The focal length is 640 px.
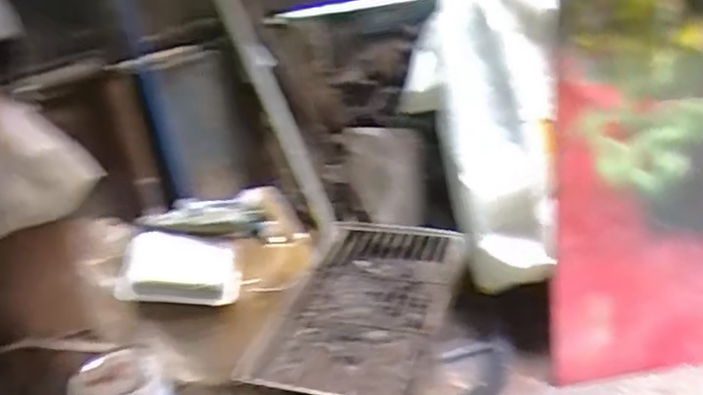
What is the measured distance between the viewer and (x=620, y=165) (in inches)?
68.66

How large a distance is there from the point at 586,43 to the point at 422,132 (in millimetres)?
823

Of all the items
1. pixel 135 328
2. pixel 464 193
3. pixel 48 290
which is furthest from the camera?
pixel 464 193

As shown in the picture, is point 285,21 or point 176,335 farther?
point 285,21

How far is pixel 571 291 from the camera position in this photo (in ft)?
6.371

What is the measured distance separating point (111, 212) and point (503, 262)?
1.173 metres

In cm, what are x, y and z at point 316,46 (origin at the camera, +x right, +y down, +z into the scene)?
(-10.7, -45.8, 194.4)

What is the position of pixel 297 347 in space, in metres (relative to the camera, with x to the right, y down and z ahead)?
(-0.108, 0.302, 1.275)

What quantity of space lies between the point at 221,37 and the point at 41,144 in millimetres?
601

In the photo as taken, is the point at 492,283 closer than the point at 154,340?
No

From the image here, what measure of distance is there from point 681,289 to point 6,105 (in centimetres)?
181.7

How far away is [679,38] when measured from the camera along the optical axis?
155.3 centimetres

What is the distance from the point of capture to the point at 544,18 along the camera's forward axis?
5.603ft

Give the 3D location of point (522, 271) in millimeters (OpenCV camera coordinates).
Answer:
(549, 238, 2037)

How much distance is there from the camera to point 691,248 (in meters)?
1.853

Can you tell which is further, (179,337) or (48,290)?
(179,337)

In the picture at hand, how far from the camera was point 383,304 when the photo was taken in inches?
54.16

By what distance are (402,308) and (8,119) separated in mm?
846

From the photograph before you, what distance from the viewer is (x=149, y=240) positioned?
158.4 centimetres

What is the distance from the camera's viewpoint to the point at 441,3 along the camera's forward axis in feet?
5.896

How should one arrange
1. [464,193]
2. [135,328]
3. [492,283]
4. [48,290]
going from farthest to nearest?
[492,283]
[464,193]
[135,328]
[48,290]

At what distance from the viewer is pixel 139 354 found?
1341 mm

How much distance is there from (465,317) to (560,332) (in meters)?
0.484
